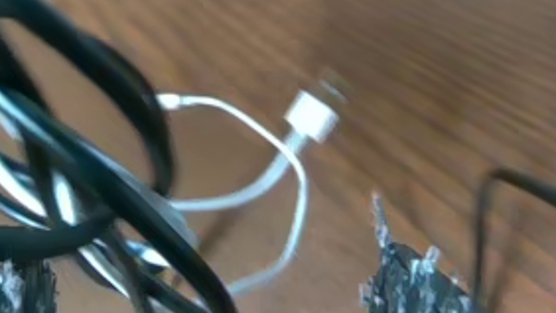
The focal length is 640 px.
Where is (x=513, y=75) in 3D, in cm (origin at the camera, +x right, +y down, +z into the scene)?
(11.9, -4.2, 33.9)

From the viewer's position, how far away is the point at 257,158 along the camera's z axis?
0.36m

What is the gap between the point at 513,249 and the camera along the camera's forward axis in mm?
304

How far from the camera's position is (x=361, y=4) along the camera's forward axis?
1.257ft

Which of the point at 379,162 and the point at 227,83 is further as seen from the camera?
the point at 227,83

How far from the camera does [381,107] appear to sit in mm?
350

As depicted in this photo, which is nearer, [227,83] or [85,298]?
[85,298]

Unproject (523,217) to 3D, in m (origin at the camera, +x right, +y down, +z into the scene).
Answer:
(0.109, 0.026, 0.309)

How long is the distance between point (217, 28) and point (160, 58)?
1.65 inches

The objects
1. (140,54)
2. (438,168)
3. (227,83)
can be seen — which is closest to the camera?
(438,168)

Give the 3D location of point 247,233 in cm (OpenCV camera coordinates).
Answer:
(-1.7, 3.9, 33.9)

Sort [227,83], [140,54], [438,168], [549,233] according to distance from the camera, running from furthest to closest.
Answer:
[140,54], [227,83], [438,168], [549,233]

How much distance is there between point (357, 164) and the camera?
0.34 meters

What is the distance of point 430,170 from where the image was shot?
329mm

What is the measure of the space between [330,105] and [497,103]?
8.4cm

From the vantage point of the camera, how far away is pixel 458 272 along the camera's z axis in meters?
0.31

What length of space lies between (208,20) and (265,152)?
10.8 centimetres

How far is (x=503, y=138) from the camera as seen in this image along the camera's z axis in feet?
1.07

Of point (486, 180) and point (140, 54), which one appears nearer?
point (486, 180)

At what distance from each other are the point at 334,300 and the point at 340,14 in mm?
167

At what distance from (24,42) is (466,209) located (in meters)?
0.32

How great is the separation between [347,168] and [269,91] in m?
0.07

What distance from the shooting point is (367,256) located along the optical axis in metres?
0.32
